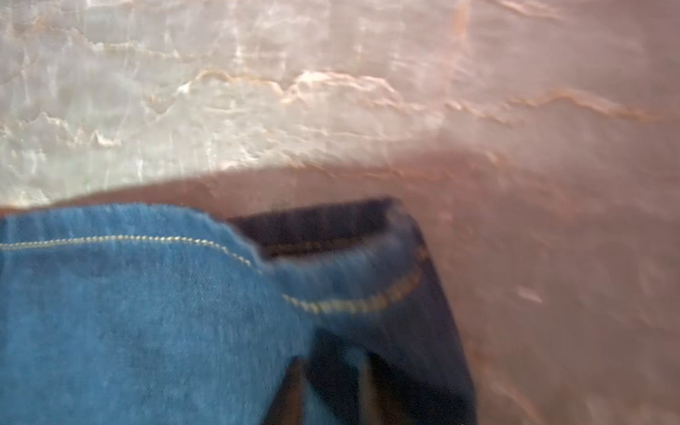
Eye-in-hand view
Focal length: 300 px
(1) From this vantage point, how far off is the spot at pixel column 3, row 193?
Solution: 13.7 centimeters
(2) how far away is the spot at pixel column 61, row 383 from the camera in this shot
Solution: 11.5 centimeters
(3) At what distance from the camera does the spot at pixel column 472, row 365 appear?
Solution: 9.5 centimeters
(4) Need depth of the spot at pixel column 559, row 76 from the camera.
Solution: 9.6 centimeters
(5) Is the spot at pixel column 628, row 412 less than 6.6 centimeters from the camera?
Solution: No
(6) Estimate the camera's range to the spot at pixel column 107, row 387.
Solution: 11.2 centimeters
